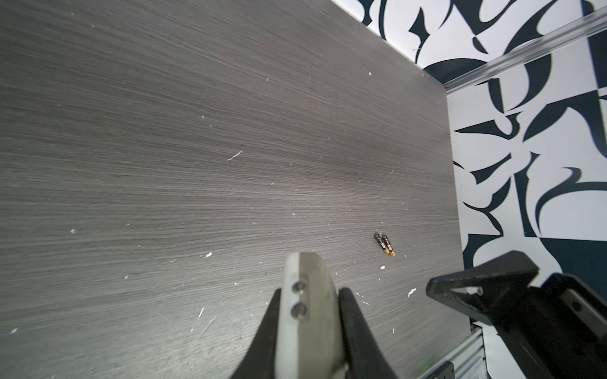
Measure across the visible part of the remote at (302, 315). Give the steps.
Real size ≈ 2.0 cm
Edges: (278, 315), (339, 315)
Size in pixels = 339 - 278 = 61 px
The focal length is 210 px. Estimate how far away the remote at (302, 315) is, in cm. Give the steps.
Distance = focal length × real size / size in pixels = 210 × 2.0 / 61 = 6.9 cm
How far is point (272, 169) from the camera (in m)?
0.307
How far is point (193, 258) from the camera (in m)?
0.237
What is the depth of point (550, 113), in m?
0.555
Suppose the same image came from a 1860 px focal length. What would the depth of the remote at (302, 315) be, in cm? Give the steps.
Distance = focal length × real size / size in pixels = 1860 × 2.0 / 61 = 61.0 cm
